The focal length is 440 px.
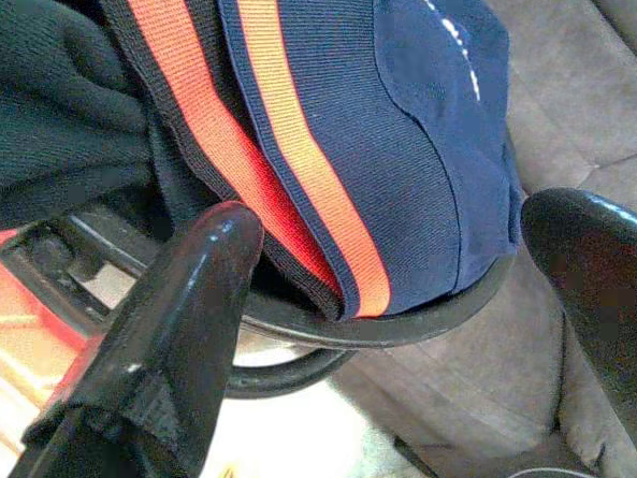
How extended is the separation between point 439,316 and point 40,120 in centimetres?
15.4

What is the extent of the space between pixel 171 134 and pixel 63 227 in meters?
0.037

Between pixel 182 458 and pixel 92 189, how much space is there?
7.8 centimetres

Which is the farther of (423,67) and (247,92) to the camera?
(423,67)

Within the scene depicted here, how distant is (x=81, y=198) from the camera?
113mm

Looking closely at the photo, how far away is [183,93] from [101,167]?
0.093 ft

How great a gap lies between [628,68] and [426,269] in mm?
865

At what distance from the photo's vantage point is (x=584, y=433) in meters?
0.642

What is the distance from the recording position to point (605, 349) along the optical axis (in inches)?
3.11

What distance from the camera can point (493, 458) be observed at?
73.1cm

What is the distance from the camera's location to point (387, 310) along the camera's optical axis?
16.6 centimetres

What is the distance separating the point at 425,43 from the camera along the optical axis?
0.188m

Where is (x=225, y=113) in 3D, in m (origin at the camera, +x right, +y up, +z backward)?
(-0.026, 0.036, -0.124)

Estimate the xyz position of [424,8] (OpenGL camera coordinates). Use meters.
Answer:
(0.047, 0.102, -0.191)

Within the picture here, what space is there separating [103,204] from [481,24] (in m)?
0.240

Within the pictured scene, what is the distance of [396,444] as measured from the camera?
3.211ft

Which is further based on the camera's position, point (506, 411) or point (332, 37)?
point (506, 411)

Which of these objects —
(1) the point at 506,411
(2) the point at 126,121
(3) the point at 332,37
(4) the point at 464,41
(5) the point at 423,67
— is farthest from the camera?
(1) the point at 506,411

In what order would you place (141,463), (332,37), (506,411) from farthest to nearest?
1. (506,411)
2. (332,37)
3. (141,463)

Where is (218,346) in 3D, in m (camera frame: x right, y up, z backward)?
(-0.017, -0.018, -0.075)

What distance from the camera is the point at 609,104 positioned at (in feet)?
2.643

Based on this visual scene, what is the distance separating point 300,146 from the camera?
13.6 cm

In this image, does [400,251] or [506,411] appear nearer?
[400,251]
